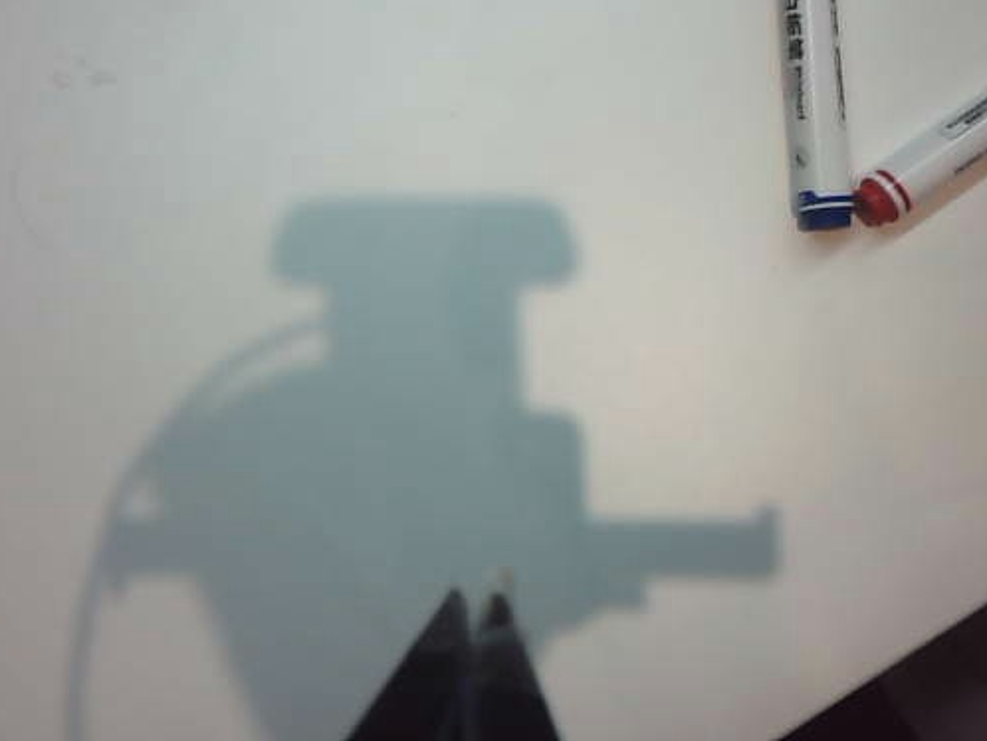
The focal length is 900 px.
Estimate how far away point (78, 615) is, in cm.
27.2
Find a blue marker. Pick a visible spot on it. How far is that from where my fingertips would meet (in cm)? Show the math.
Where the fingertips would meet: pixel (473, 628), depth ≈ 9.5 cm
Blue marker: pixel (803, 10), depth ≈ 26.5 cm
Forward = object depth - fingertip depth = 26.5 - 9.5 = 17.0 cm
Right of the fingertips ≈ 8.0 cm
Down from the fingertips ≈ -11.3 cm
Distance = √(forward² + right² + down²) = √(17.0² + 8.0² + (-11.3)²) = 21.9 cm
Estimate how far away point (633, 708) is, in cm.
26.4
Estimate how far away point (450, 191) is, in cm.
27.6
